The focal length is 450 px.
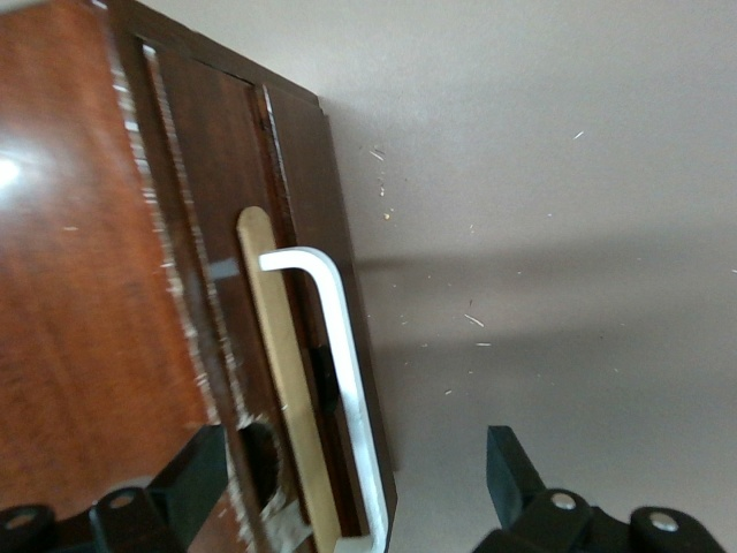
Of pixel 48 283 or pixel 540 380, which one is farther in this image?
pixel 540 380

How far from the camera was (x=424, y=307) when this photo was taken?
1.143 ft

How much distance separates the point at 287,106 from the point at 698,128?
10.33 inches

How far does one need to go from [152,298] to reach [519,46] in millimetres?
277

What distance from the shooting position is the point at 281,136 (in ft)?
0.76

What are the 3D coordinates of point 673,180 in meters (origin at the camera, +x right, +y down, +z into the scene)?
(0.202, -0.068, 0.297)

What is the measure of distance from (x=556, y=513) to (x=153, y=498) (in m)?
0.10

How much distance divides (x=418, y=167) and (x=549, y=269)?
0.397 feet

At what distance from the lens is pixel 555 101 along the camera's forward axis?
0.30 metres

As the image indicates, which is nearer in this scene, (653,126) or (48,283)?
(48,283)

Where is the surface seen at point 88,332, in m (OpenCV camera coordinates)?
(-0.099, 0.018, 0.154)

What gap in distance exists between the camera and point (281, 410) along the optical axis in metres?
0.19

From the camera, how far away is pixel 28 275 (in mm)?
153

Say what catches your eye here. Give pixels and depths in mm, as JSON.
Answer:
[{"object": "white handle", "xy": [350, 386], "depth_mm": 199}, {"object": "drawer", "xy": [294, 380], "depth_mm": 204}]

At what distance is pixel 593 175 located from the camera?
30.5 cm

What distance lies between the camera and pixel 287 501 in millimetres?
188

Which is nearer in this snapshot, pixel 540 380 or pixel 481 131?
pixel 481 131

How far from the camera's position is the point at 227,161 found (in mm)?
176
